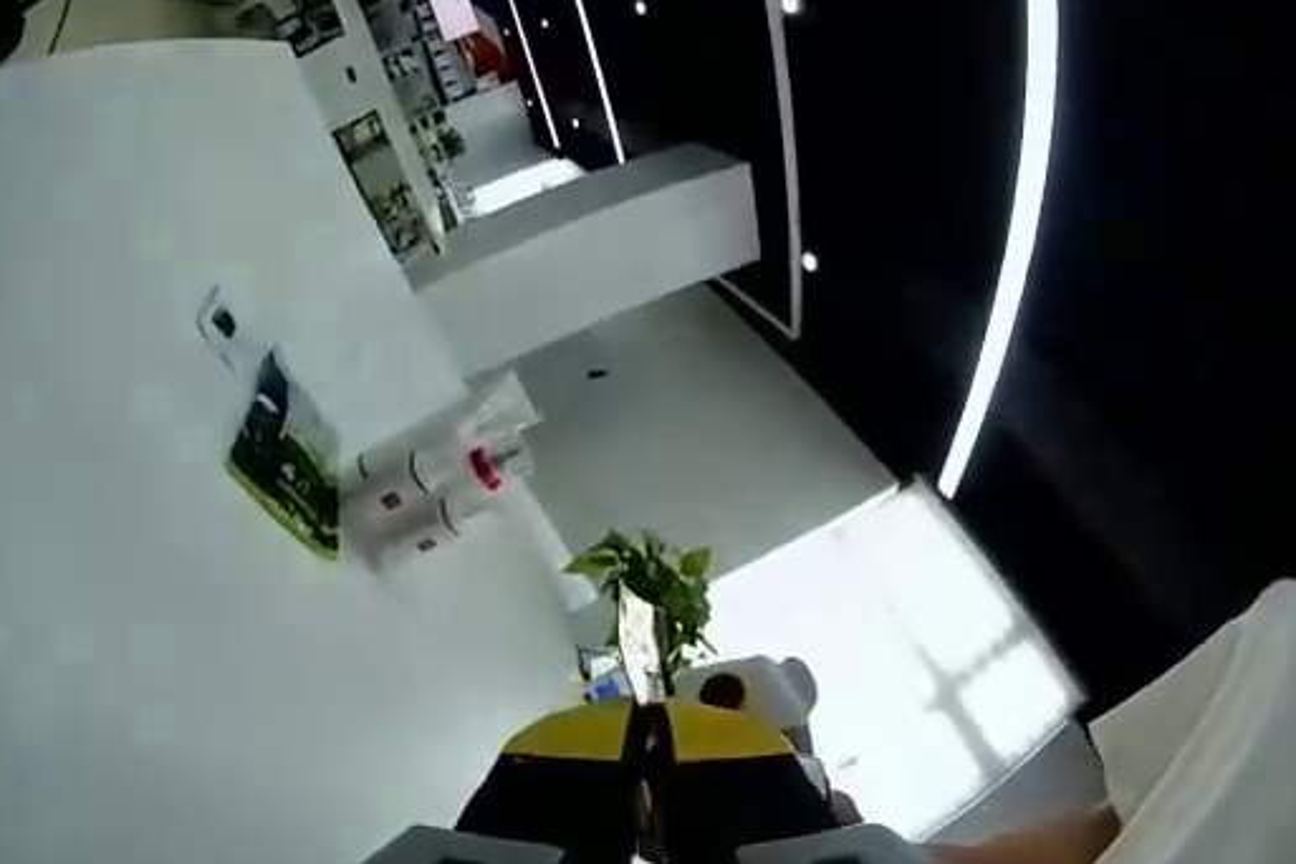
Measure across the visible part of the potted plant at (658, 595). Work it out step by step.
Physical size ≈ 38.0 cm
Opposite edges: (601, 541), (711, 645)
Size in the image = √((711 − 601)² + (645 − 541)²) = 151 px
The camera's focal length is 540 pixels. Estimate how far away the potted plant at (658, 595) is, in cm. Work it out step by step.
Distance = focal length × physical size ÷ size in the image = 540 × 38.0 ÷ 151 = 135.9 cm
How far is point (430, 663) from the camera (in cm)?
42.0
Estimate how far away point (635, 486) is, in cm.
311.5
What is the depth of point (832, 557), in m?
2.706
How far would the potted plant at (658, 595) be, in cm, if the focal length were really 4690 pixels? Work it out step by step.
Distance = focal length × physical size ÷ size in the image = 4690 × 38.0 ÷ 151 = 1180.3 cm
